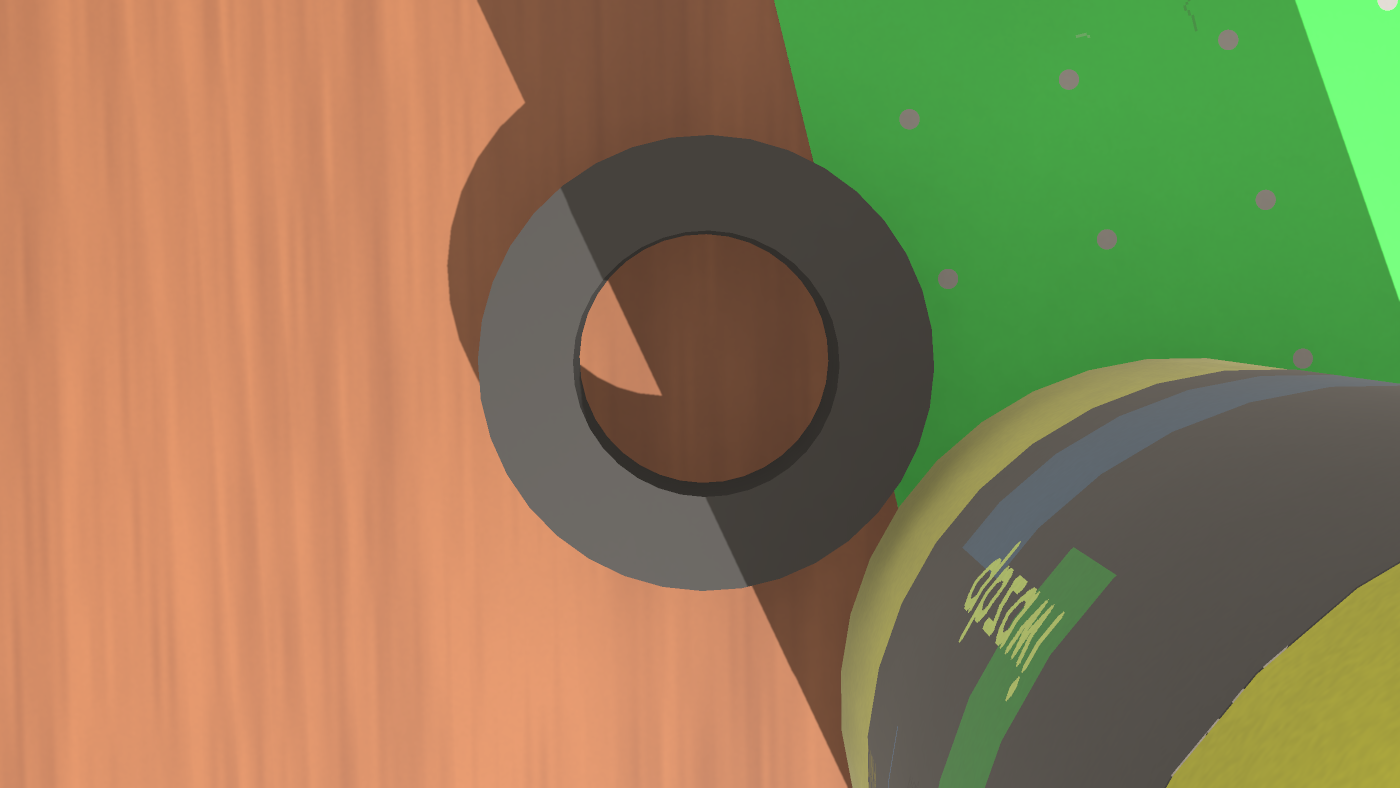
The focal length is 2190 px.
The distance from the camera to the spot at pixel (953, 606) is 8.5 inches.
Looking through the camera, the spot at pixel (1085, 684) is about 6.1 inches away.
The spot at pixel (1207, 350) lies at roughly 11.1 inches from the camera.
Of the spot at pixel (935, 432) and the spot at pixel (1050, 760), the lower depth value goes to the spot at pixel (1050, 760).
